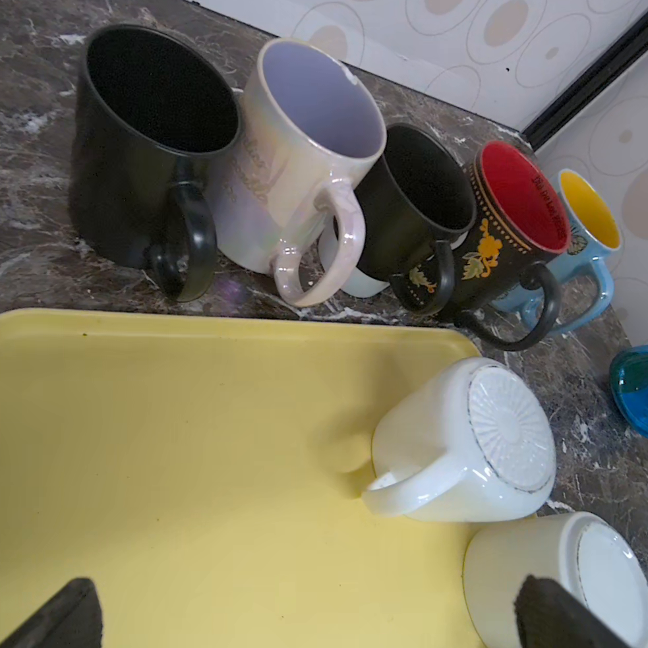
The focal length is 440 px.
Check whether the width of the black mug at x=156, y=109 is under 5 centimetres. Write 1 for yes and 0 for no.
0
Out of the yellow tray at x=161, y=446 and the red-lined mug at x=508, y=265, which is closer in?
yellow tray
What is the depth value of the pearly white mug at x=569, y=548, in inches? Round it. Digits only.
10
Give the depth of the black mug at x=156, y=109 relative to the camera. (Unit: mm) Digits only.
266
